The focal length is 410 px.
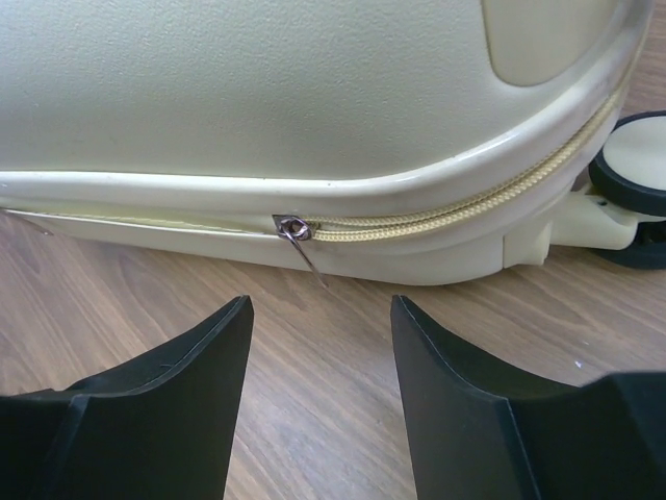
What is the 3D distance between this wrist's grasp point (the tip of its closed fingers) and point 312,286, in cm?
11.6

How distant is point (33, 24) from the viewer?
106 millimetres

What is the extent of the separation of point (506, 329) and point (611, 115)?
0.400ft

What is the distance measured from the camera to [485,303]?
219 mm

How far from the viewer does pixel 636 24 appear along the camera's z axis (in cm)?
9.9

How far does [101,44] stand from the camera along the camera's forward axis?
103 mm

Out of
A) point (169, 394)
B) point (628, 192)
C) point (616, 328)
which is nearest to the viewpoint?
point (169, 394)

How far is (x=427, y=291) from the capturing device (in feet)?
0.768

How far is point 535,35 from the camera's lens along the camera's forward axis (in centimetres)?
7.9

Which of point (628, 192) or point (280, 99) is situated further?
point (628, 192)

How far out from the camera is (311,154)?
110 mm

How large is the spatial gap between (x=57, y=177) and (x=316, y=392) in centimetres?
16.7

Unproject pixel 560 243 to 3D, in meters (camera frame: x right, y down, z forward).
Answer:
(0.103, -0.004, 0.187)

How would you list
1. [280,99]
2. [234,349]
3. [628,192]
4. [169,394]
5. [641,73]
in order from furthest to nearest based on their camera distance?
[641,73]
[628,192]
[234,349]
[280,99]
[169,394]

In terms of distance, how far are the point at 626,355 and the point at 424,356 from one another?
146 mm

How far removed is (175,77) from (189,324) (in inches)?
8.63

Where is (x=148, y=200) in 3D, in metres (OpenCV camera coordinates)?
(-0.072, -0.020, 0.156)

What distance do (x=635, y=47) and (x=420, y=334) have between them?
9.2cm

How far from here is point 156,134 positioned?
0.124 meters

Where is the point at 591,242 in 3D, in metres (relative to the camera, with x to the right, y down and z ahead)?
(0.114, -0.004, 0.180)

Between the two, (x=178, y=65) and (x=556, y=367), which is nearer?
(x=178, y=65)

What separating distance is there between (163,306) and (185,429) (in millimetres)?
241

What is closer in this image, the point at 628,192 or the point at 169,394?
the point at 169,394

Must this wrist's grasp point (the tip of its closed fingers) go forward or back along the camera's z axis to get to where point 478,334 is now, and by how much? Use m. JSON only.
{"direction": "forward", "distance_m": 0.065}

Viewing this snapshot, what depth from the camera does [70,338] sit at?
334mm

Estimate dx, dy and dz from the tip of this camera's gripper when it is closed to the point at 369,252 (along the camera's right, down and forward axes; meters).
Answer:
(0.019, -0.019, 0.001)

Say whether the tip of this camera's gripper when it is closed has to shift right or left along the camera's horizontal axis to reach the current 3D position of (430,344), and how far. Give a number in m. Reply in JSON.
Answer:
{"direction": "right", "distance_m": 0.029}
